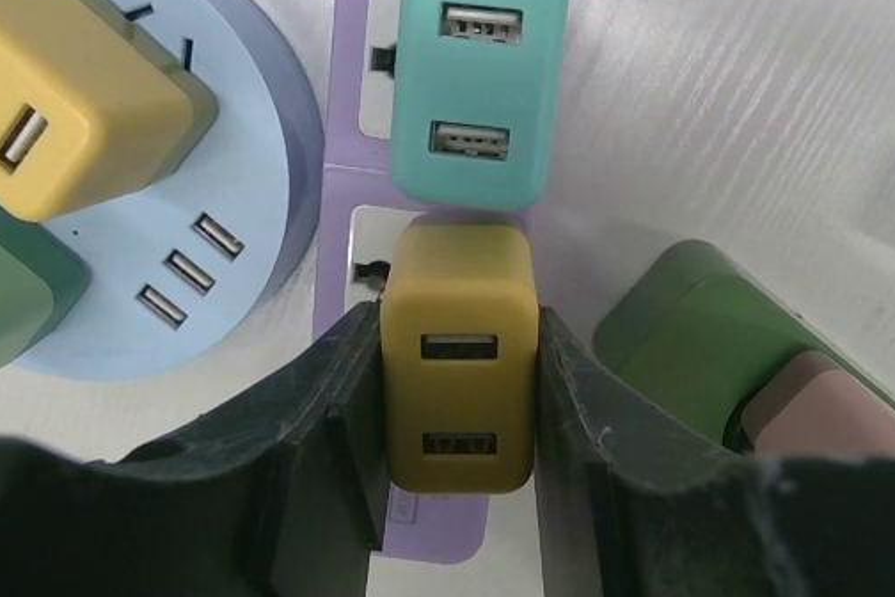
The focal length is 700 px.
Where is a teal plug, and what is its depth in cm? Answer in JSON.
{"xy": [483, 11], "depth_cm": 10.5}
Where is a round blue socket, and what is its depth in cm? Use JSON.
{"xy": [183, 254], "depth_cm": 16.8}
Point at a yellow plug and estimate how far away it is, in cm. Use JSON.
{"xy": [41, 91], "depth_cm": 11.3}
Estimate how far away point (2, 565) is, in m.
0.037
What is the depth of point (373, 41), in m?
0.145
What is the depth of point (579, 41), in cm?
17.7
